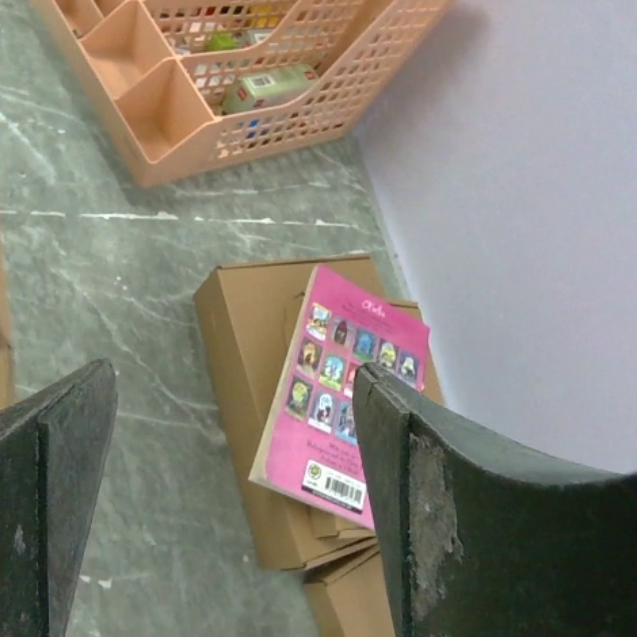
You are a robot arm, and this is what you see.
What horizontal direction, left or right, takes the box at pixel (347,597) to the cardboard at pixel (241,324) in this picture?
left

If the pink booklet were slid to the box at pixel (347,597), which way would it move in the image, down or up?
down

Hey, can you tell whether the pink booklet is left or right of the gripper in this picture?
right

